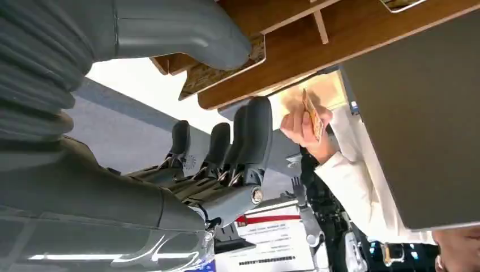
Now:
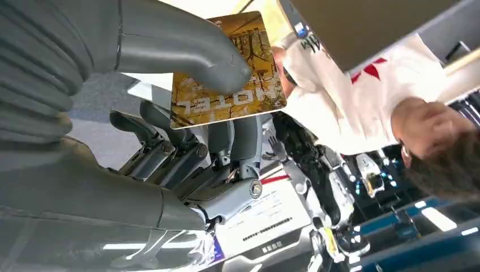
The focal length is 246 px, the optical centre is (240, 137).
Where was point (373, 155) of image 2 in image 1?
hidden
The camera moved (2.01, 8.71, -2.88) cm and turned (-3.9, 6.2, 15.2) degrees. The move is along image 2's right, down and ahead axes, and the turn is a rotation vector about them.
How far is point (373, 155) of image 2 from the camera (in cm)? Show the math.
Same point in image 1: hidden, so can't triangulate
Depth ≈ 395.2 cm
